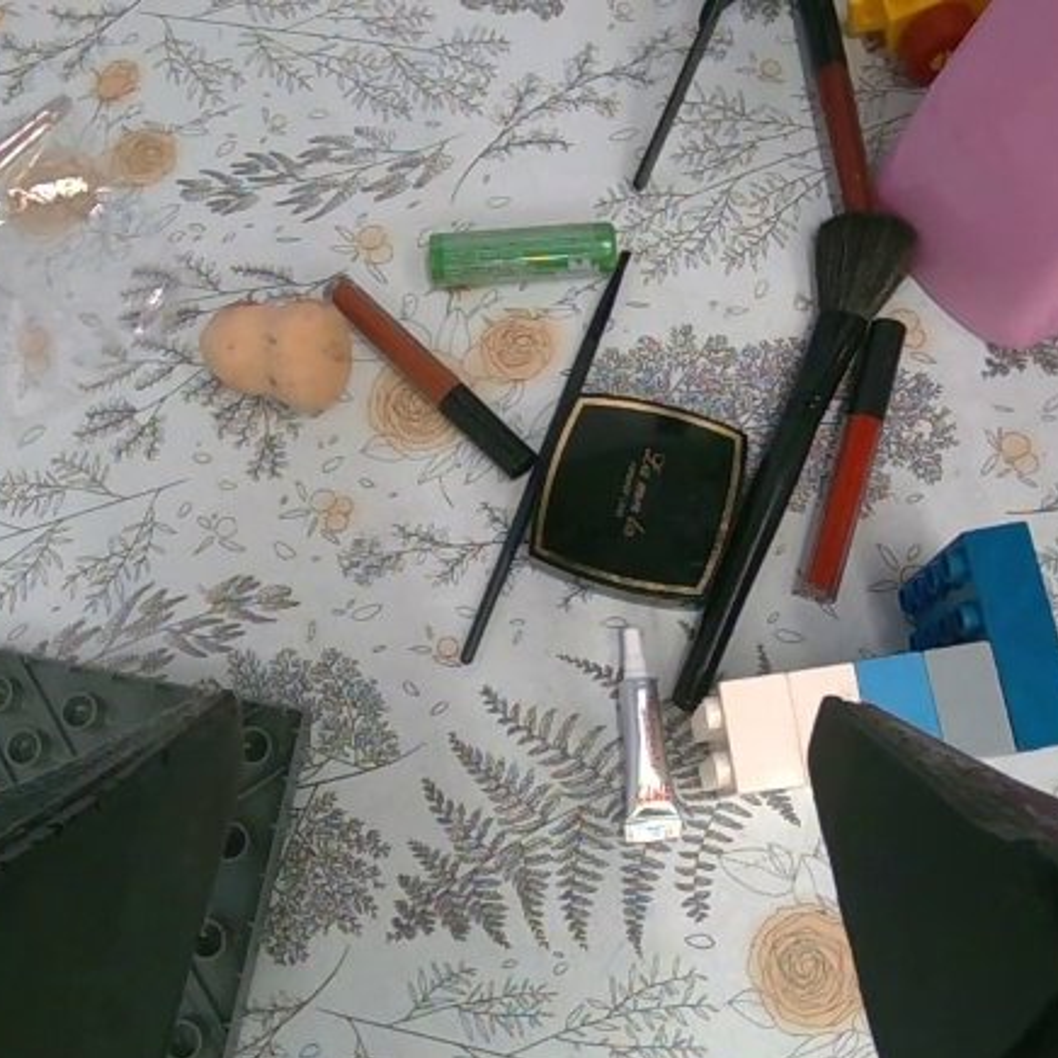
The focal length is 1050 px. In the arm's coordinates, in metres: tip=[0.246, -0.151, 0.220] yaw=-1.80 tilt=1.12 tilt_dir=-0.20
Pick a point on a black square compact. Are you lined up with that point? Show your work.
Black square compact: pixel (646, 462)
Going straight down, the gripper lands at: (563, 799)
Offset right in the image ≈ 0.029 m
Offset up in the image ≈ 0.112 m
Image right, in the arm's axes = (cos(yaw), sin(yaw)) = (cos(-1.80), sin(-1.80)) = (-0.227, -0.974)
Image up, in the arm's axes = (-sin(yaw), cos(yaw)) = (0.974, -0.227)
Move = offset right * image right + offset up * image up = 0.029 * (-0.227, -0.974) + 0.112 * (0.974, -0.227) = (0.103, -0.054) m
New position = tip + move = (0.246, -0.151) + (0.103, -0.054) = (0.349, -0.205) m
Length of the move = sqrt(0.103^2 + (-0.054)^2) = 0.116 m
Lined up (within 0.02 m)? 0.116 >= 0.02, so no
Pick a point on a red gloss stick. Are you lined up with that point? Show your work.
Red gloss stick: pixel (882, 345)
Going straight down, the gripper lands at: (563, 799)
Offset right in the image ≈ 0.113 m
Offset up in the image ≈ 0.155 m
Image right, in the arm's axes = (cos(yaw), sin(yaw)) = (cos(-1.80), sin(-1.80)) = (-0.227, -0.974)
Image up, in the arm's axes = (-sin(yaw), cos(yaw)) = (0.974, -0.227)
Move = offset right * image right + offset up * image up = 0.113 * (-0.227, -0.974) + 0.155 * (0.974, -0.227) = (0.125, -0.145) m
New position = tip + move = (0.246, -0.151) + (0.125, -0.145) = (0.371, -0.296) m
Length of the move = sqrt(0.125^2 + (-0.145)^2) = 0.191 m
Lined up (within 0.02 m)? 0.191 >= 0.02, so no
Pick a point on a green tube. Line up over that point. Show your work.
Green tube: pixel (532, 253)
Going straight down, the gripper lands at: (563, 799)
Offset right in the image ≈ -0.009 m
Offset up in the image ≈ 0.194 m
Image right, in the arm's axes = (cos(yaw), sin(yaw)) = (cos(-1.80), sin(-1.80)) = (-0.227, -0.974)
Image up, in the arm's axes = (-sin(yaw), cos(yaw)) = (0.974, -0.227)
Move = offset right * image right + offset up * image up = -0.009 * (-0.227, -0.974) + 0.194 * (0.974, -0.227) = (0.191, -0.035) m
New position = tip + move = (0.246, -0.151) + (0.191, -0.035) = (0.437, -0.186) m
Length of the move = sqrt(0.191^2 + (-0.035)^2) = 0.194 m
Lined up already (within 0.02 m)? 0.194 >= 0.02, so no
